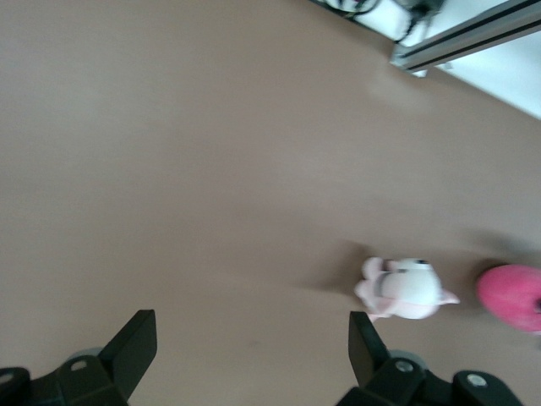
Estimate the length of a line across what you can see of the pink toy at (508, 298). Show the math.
True span ≈ 13.5 cm
Edges: (508, 265), (508, 324)
Span in pixels = 324 − 265 = 59 px
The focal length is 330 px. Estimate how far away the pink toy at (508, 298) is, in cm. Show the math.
Depth = focal length × true span / span in pixels = 330 × 13.5 / 59 = 75.5 cm
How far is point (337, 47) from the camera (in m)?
0.63
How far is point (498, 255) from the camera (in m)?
0.82
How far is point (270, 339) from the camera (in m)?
0.70
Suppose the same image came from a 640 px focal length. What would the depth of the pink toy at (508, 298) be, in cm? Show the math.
Depth = focal length × true span / span in pixels = 640 × 13.5 / 59 = 146.4 cm
